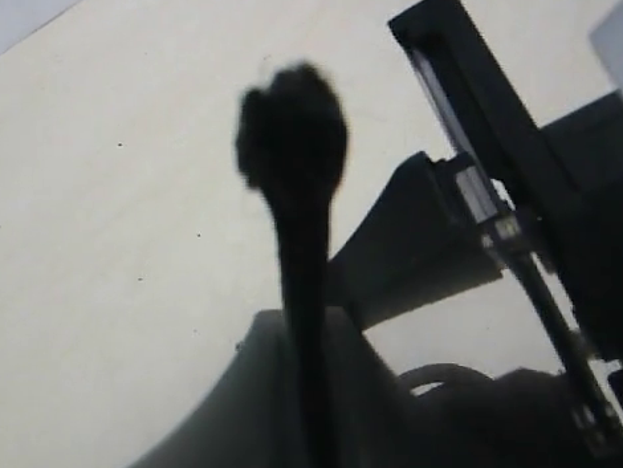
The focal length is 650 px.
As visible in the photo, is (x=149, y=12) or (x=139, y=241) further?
(x=149, y=12)

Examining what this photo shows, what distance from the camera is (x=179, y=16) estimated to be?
1.762ft

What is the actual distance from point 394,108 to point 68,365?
0.287 meters

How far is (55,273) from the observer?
13.54 inches

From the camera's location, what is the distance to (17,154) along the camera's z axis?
40.3 centimetres

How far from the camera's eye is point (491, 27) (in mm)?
568

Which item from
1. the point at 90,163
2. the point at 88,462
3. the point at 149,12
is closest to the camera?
the point at 88,462

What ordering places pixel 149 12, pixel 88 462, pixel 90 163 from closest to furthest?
1. pixel 88 462
2. pixel 90 163
3. pixel 149 12

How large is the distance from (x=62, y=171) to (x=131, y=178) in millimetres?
42

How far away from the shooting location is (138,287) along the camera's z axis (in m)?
0.344

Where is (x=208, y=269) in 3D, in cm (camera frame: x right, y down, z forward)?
(-5.6, 2.0, 35.7)

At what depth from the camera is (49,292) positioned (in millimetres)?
336

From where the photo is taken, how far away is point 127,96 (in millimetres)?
456

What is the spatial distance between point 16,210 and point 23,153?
5.1cm

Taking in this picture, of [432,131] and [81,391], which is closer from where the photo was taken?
[81,391]

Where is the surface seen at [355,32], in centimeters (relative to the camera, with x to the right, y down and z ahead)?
(3.7, -16.9, 54.4)

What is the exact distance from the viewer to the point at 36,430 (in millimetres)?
287

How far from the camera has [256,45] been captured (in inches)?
20.38

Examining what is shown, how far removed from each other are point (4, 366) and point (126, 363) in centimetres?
5.5

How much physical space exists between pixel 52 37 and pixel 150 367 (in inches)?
11.94

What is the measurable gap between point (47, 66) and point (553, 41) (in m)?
0.411

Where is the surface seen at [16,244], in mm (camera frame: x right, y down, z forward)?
(-161, 6, 355)
